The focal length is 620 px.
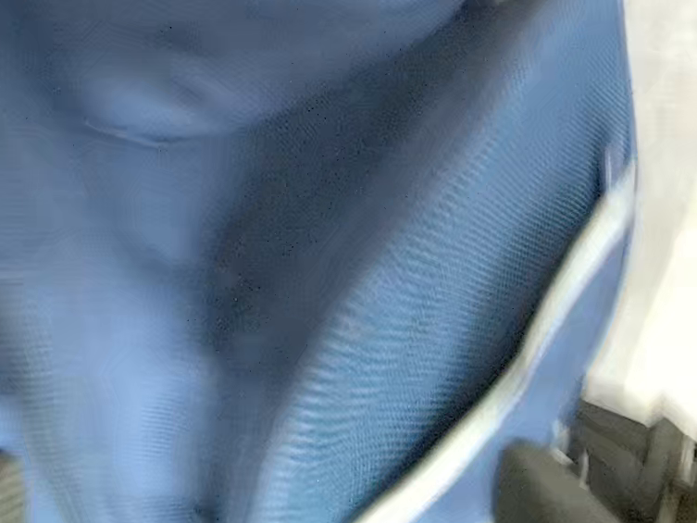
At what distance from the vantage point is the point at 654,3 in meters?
0.561

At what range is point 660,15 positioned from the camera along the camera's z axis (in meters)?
0.575

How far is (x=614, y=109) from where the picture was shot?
289 mm

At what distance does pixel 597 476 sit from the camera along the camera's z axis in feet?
1.068

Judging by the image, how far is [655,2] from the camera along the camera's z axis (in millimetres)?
563

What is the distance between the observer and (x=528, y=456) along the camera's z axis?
4.02 inches

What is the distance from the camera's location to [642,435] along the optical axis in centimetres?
32.0
